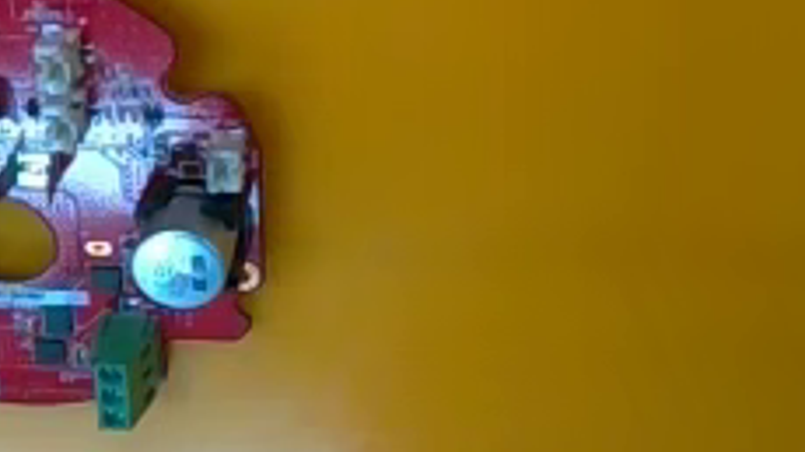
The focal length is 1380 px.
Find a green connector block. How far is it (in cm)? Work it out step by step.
Position in the image: (124, 355)
Endpoints: (127, 313), (127, 429)
Size in the image = 429 - 313 = 116 px
Real size: about 2.0 cm
Distance = focal length * real size / size in the image = 1380 * 2.0 / 116 = 23.8 cm
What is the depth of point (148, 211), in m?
0.23
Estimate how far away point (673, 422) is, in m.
0.27
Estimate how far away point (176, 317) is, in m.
0.25
